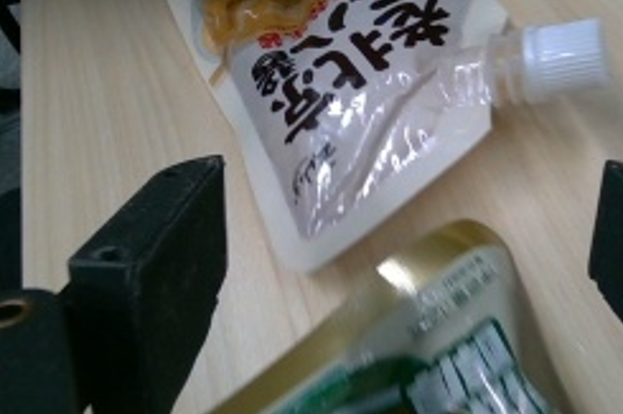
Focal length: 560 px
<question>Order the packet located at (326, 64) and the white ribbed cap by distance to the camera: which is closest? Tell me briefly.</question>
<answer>The white ribbed cap is closest.</answer>
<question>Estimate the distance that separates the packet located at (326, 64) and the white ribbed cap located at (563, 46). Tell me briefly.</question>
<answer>My estimate is 2.5 inches.</answer>
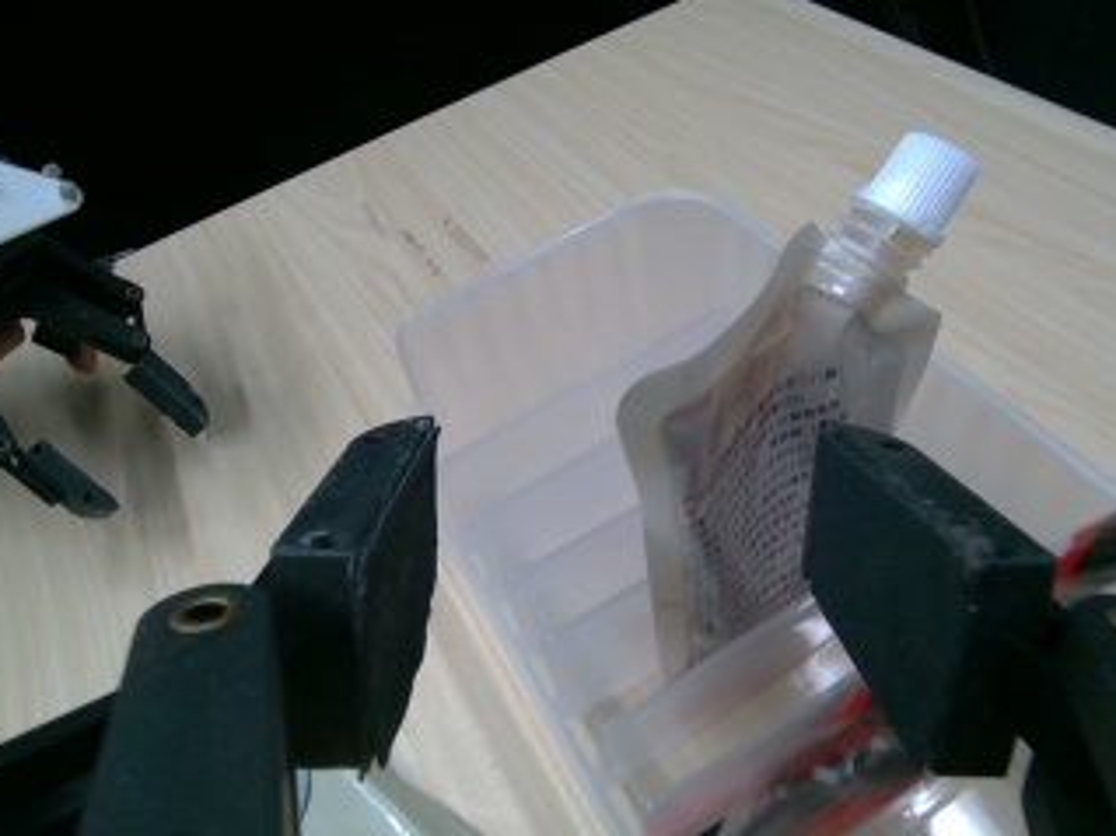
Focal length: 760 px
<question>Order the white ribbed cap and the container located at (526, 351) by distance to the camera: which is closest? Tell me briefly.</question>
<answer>The white ribbed cap is closest.</answer>
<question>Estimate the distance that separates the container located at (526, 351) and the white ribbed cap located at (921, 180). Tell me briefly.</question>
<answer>My estimate is 6.4 inches.</answer>
